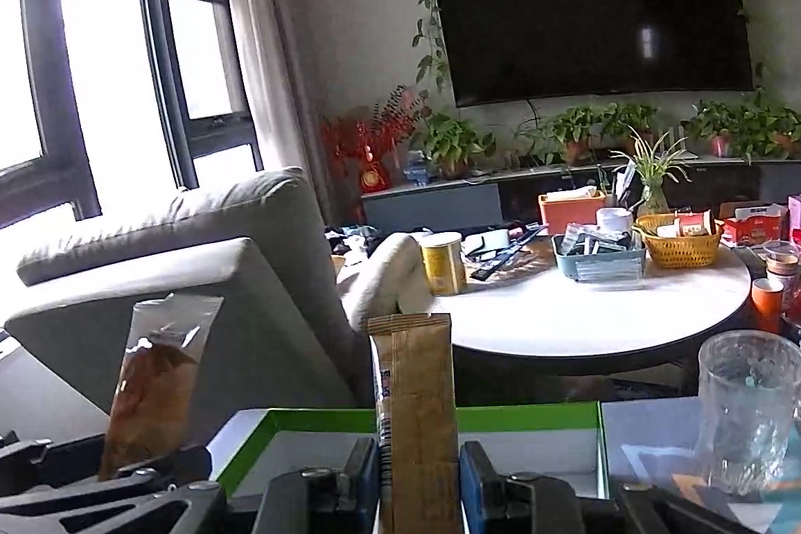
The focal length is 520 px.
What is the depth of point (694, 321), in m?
0.771
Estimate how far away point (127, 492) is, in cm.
13.4
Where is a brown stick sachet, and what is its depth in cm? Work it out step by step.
Position in the image: (418, 422)
Endpoints: (384, 455), (458, 452)
Size in pixels = √((458 − 384)² + (455 − 452)²) = 74 px
True size ≈ 1.9 cm
Depth = focal length × true size / size in pixels = 520 × 1.9 / 74 = 13.4 cm
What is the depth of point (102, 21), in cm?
135.5
